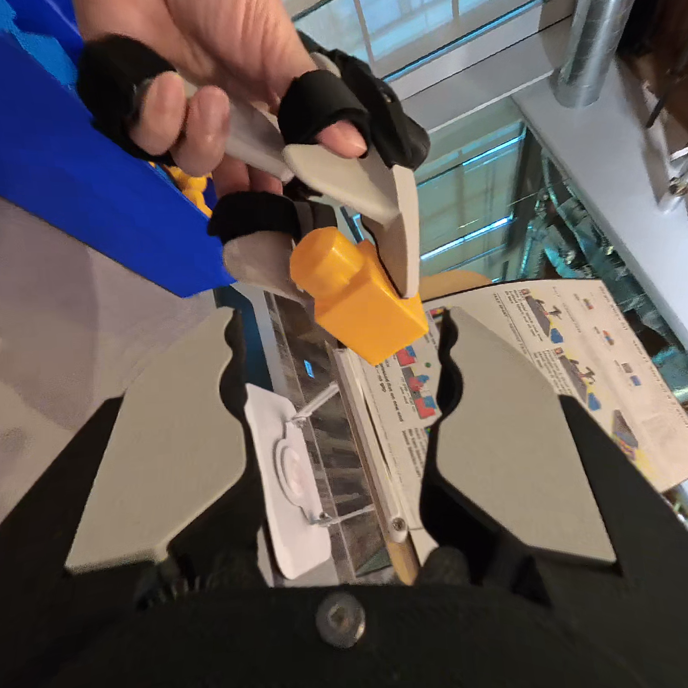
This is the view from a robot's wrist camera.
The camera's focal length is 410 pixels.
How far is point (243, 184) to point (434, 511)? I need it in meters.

0.192

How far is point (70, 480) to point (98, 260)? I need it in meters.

0.337

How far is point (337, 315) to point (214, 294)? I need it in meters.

0.416

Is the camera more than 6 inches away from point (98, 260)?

Yes

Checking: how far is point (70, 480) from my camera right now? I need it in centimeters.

7.3

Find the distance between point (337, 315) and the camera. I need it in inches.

6.5

